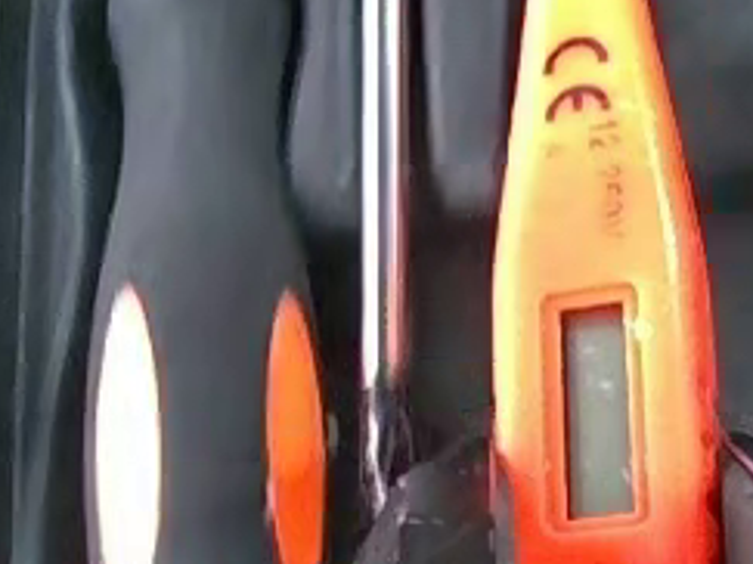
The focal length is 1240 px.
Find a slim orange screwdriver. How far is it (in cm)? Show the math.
Position in the image: (608, 441)
Opposite edges: (494, 371), (711, 359)
Apparent size = sqrt((711 - 494)^2 + (371 - 359)^2) = 217 px
Real size ≈ 1.7 cm
Distance from the camera = focal length * real size / apparent size = 1240 * 1.7 / 217 = 9.7 cm
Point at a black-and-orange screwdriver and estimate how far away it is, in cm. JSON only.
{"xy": [209, 429], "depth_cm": 11.3}
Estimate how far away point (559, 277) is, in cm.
9.6
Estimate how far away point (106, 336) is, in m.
0.12
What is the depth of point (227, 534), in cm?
11.1
